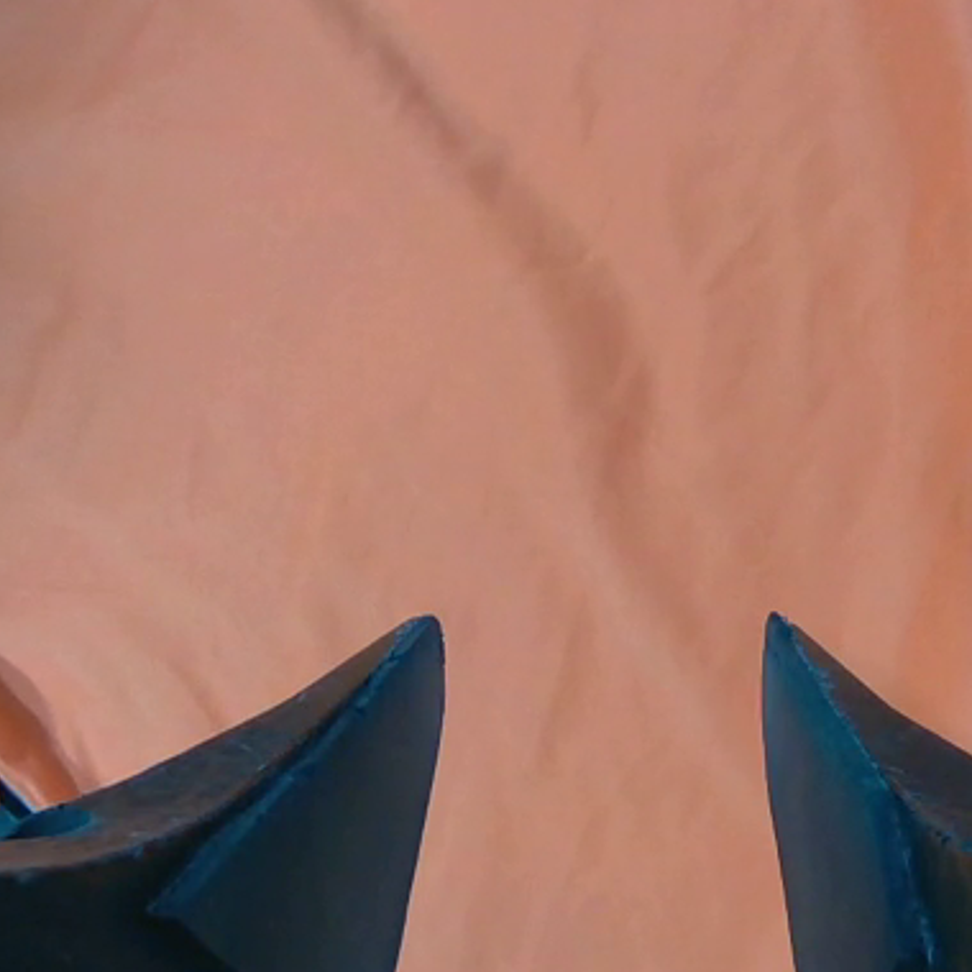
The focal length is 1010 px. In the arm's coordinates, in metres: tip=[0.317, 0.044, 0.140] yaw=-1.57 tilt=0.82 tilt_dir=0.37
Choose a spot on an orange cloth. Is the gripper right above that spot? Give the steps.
Orange cloth: at (589, 287)
Where the gripper would land: (795, 528)
Offset right in the picture ≈ -0.059 m
Offset up in the picture ≈ 0.065 m
Picture right, in the arm's axes = (cos(yaw), sin(yaw)) = (cos(-1.57), sin(-1.57)) = (0.001, -1.000)
Picture up, in the arm's axes = (-sin(yaw), cos(yaw)) = (1.000, 0.001)
Move = offset right × picture right + offset up × picture up = -0.059 × (0.001, -1.000) + 0.065 × (1.000, 0.001) = (0.065, 0.059) m
New position = tip + move = (0.317, 0.044) + (0.065, 0.059) = (0.382, 0.103) m
Distance to move = √(0.065² + 0.059²) = 0.088 m
Lined up (within 0.02 m)? 0.088 ≥ 0.02, so no
